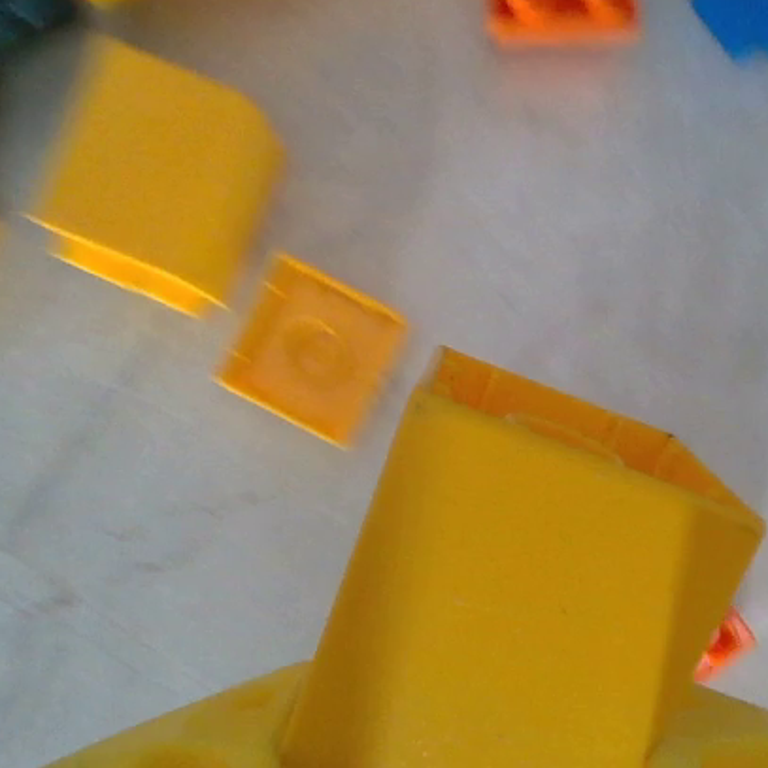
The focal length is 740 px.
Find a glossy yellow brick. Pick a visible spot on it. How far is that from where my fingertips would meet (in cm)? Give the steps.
Where the fingertips would meet: pixel (463, 707), depth ≈ 9.3 cm
Glossy yellow brick: pixel (550, 561), depth ≈ 6.8 cm
Ahead = object depth - fingertip depth = 6.8 - 9.3 = -2.5 cm
Right of the fingertips ≈ 0.8 cm
Down from the fingertips ≈ -2.3 cm
Straight-line distance = √(ahead² + right² + down²) = √((-2.5)² + 0.8² + (-2.3)²) = 3.5 cm
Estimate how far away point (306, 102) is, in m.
0.173
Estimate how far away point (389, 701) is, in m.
0.070
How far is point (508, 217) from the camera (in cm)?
17.4
